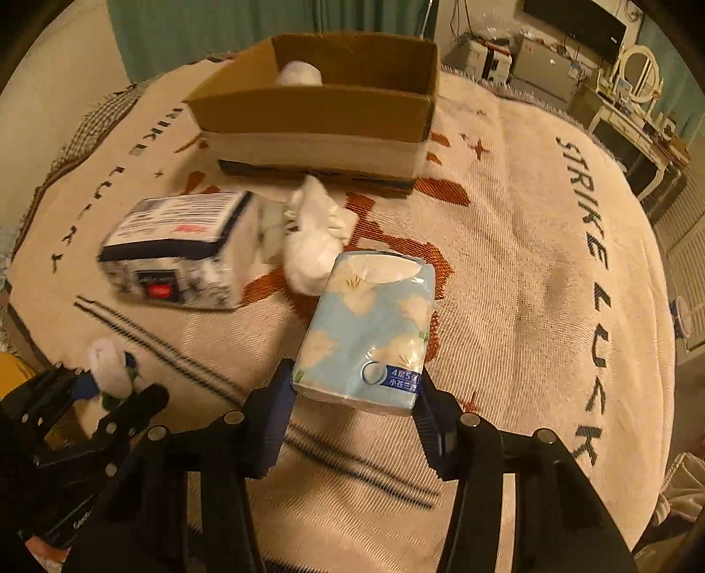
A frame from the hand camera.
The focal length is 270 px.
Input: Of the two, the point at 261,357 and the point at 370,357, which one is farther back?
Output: point at 261,357
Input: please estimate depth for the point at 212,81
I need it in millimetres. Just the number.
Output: 181
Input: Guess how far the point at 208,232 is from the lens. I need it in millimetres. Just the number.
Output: 141
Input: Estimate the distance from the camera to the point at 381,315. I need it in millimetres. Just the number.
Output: 111
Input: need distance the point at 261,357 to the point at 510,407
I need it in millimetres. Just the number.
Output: 173
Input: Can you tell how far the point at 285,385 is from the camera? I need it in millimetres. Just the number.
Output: 98
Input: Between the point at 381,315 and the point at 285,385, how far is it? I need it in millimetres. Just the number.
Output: 48
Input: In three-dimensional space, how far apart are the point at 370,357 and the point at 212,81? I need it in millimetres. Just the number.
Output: 290
